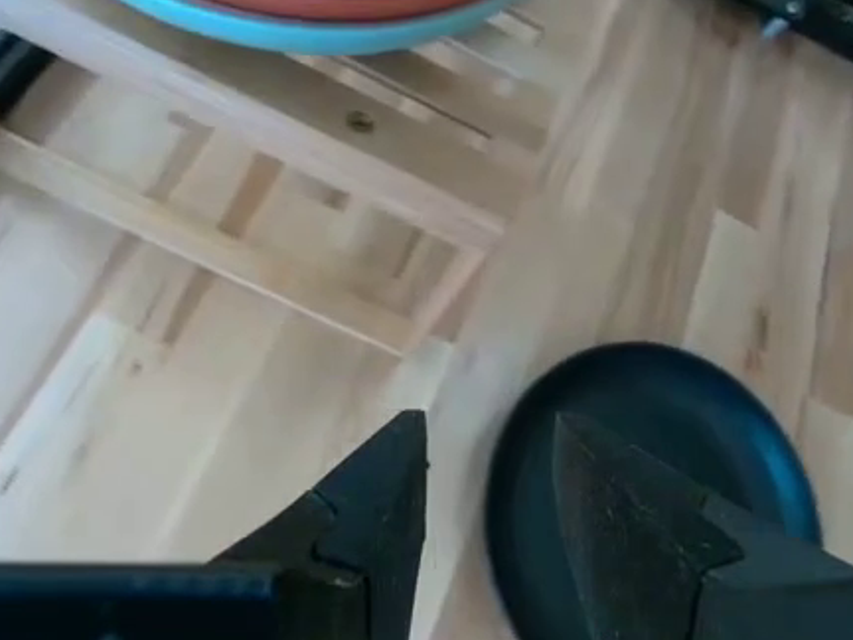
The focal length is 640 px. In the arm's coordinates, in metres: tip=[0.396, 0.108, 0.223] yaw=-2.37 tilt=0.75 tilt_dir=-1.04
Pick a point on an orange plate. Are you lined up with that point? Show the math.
Orange plate: pixel (338, 8)
Spot straight below the gripper: (362, 533)
Offset right in the image ≈ -0.032 m
Offset up in the image ≈ 0.113 m
Image right, in the arm's axes = (cos(yaw), sin(yaw)) = (cos(-2.37), sin(-2.37)) = (-0.717, -0.697)
Image up, in the arm's axes = (-sin(yaw), cos(yaw)) = (0.697, -0.717)
Move = offset right × image right + offset up × image up = -0.032 × (-0.717, -0.697) + 0.113 × (0.697, -0.717) = (0.102, -0.059) m
New position = tip + move = (0.396, 0.108) + (0.102, -0.059) = (0.498, 0.049) m
Distance to move = √(0.102² + (-0.059)²) = 0.118 m
Lined up (within 0.02 m)? 0.118 ≥ 0.02, so no
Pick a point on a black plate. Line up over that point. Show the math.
Black plate: pixel (658, 396)
Spot straight below the gripper: (362, 533)
Offset right in the image ≈ 0.169 m
Offset up in the image ≈ 0.078 m
Image right, in the arm's axes = (cos(yaw), sin(yaw)) = (cos(-2.37), sin(-2.37)) = (-0.717, -0.697)
Image up, in the arm's axes = (-sin(yaw), cos(yaw)) = (0.697, -0.717)
Move = offset right × image right + offset up × image up = 0.169 × (-0.717, -0.697) + 0.078 × (0.697, -0.717) = (-0.067, -0.174) m
New position = tip + move = (0.396, 0.108) + (-0.067, -0.174) = (0.329, -0.066) m
Distance to move = √((-0.067)² + (-0.174)²) = 0.186 m
Already lined up (within 0.02 m)? 0.186 ≥ 0.02, so no
